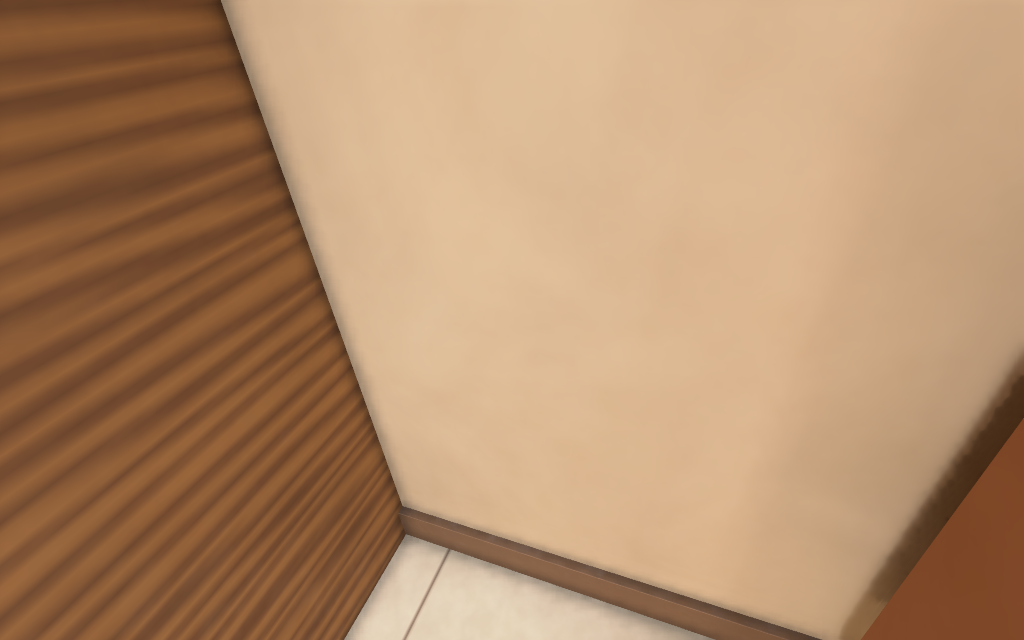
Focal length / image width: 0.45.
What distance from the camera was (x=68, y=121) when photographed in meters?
0.463

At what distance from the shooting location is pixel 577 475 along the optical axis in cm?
85.2

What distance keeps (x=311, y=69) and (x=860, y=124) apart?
590 millimetres

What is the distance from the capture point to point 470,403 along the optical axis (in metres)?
0.846

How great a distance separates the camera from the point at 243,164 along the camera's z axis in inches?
25.27

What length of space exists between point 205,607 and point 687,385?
2.430ft

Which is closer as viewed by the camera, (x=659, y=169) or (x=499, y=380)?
(x=659, y=169)

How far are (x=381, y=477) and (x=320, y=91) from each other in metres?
0.777

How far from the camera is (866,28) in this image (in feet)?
1.279

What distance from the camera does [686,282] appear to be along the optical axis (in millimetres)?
571

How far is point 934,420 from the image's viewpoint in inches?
21.88

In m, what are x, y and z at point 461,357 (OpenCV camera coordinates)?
(-0.082, 0.061, 0.788)

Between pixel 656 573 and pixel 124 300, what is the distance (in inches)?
37.68

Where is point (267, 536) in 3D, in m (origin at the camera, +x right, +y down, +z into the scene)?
(-0.390, 0.345, 0.774)

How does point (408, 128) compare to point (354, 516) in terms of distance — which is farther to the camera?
point (354, 516)

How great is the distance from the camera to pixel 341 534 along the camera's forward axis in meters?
0.954

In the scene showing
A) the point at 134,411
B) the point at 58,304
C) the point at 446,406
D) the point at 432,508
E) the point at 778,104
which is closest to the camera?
the point at 778,104

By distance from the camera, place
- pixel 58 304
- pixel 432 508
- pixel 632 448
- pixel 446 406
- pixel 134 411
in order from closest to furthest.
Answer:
1. pixel 58 304
2. pixel 134 411
3. pixel 632 448
4. pixel 446 406
5. pixel 432 508

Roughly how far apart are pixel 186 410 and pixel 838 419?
81.7 cm

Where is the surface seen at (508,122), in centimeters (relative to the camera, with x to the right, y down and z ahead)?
(-0.4, -22.0, 54.0)

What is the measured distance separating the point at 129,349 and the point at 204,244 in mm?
149

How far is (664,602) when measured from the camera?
945mm

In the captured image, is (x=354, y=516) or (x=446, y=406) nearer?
(x=446, y=406)
